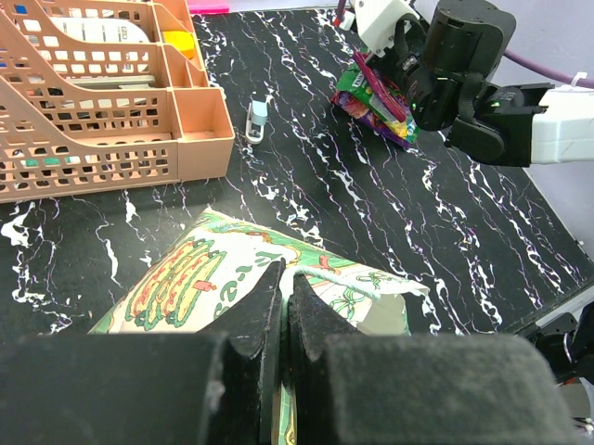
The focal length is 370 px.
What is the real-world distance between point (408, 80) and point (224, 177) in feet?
0.89

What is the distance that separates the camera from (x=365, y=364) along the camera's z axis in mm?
31

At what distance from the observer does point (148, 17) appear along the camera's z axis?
0.52 meters

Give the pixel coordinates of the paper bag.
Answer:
(186, 278)

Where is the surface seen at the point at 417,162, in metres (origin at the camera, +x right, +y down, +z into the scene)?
(0.224, -0.111, 0.642)

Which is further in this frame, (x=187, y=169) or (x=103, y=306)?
(x=187, y=169)

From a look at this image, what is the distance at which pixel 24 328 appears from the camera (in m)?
0.38

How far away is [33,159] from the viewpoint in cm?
38.0

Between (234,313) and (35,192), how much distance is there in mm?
445

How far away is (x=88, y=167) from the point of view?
1.433 ft

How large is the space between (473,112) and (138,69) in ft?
1.42

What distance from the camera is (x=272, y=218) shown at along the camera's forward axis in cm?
51.5

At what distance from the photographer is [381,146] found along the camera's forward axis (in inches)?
25.01

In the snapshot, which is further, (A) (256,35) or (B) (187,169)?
(A) (256,35)

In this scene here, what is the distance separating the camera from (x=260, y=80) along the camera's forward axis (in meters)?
0.62

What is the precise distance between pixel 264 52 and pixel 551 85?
46.8 cm

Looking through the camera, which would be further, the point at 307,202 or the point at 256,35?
the point at 256,35

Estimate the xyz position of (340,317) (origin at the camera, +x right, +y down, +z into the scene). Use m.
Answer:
(0.012, 0.022, 0.088)
